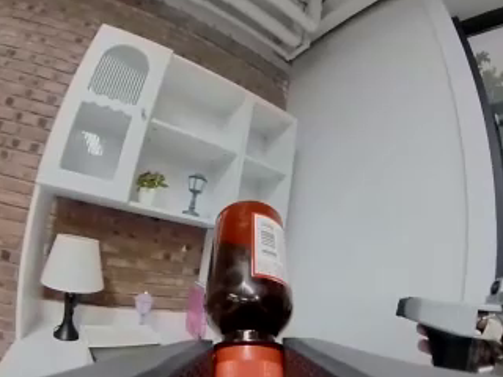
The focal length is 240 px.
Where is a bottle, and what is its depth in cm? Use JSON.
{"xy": [250, 307], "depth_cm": 10.7}
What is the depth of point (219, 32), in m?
1.36
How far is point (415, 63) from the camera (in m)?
0.88
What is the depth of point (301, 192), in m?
1.34
